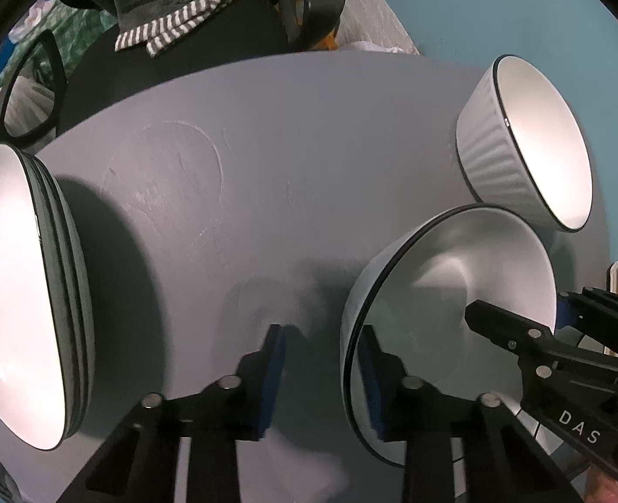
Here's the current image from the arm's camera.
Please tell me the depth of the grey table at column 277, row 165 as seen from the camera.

13.5 cm.

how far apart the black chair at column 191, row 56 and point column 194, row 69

3.7 cm.

